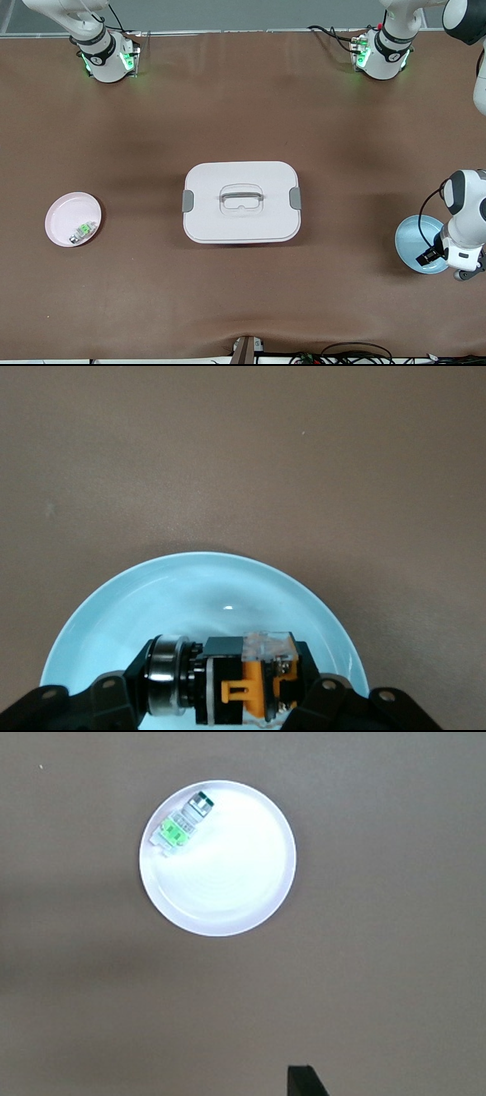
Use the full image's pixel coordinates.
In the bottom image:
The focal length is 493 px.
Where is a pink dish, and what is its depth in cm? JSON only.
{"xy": [237, 875], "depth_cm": 59.6}
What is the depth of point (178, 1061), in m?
0.643
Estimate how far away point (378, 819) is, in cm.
58.0
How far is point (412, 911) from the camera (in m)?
0.594
